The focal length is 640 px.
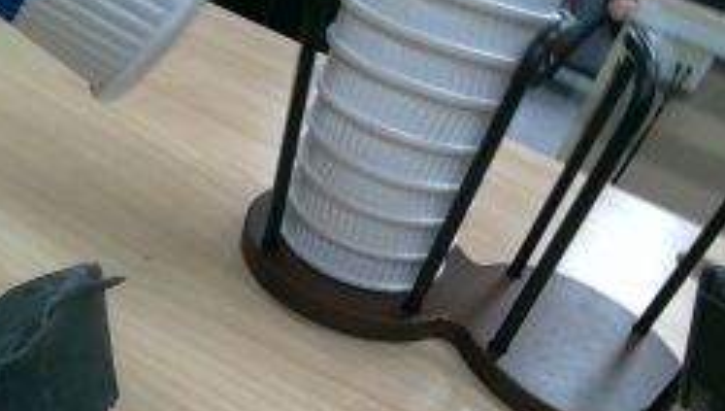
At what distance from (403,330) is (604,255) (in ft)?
0.63

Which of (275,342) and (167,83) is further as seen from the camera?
(167,83)

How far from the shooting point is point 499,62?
0.706 ft

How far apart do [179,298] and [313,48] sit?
0.342 ft

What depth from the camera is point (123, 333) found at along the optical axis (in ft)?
0.69

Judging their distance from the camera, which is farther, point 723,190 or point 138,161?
point 723,190

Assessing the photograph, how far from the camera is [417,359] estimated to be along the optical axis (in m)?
0.25

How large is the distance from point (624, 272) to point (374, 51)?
0.775 feet

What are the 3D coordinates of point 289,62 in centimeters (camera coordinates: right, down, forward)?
(-6.0, -11.5, 52.3)

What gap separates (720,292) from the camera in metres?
0.09

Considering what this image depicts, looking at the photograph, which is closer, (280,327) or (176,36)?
(176,36)

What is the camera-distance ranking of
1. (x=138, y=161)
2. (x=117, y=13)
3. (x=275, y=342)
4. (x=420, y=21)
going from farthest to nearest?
(x=138, y=161) > (x=275, y=342) > (x=420, y=21) > (x=117, y=13)

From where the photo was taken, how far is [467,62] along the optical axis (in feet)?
0.70

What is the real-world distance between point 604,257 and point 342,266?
0.668 ft

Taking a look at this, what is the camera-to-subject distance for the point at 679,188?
1.49m

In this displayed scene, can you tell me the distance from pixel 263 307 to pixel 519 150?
1.053ft

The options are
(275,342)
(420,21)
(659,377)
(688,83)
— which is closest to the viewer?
(420,21)

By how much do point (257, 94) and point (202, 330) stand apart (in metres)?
0.25

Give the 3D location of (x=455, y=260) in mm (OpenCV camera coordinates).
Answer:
(44, 26, 300)

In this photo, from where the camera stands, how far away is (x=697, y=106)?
1.43m

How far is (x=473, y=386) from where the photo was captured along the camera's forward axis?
244mm

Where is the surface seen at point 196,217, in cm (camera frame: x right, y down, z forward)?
(-7.6, 0.6, 28.7)

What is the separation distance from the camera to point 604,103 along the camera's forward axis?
265 millimetres
